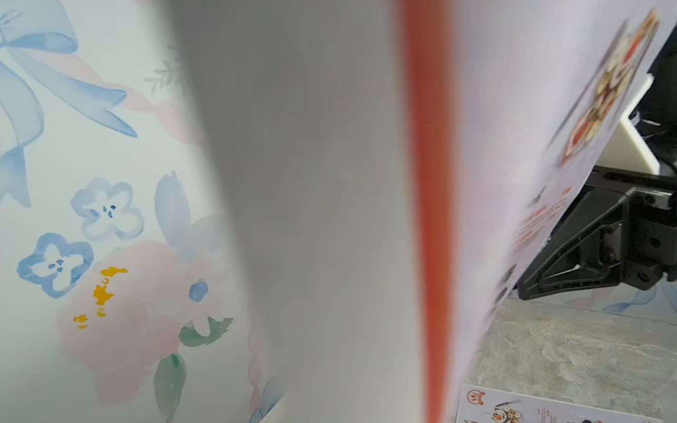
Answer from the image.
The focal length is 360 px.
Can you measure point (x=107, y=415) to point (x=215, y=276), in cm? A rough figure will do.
20

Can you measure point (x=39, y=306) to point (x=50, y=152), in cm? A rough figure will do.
15

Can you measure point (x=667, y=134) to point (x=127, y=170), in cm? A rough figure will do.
52

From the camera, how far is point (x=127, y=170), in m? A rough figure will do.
0.45

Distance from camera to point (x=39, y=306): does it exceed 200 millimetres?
Yes.

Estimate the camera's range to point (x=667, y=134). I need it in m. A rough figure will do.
0.24

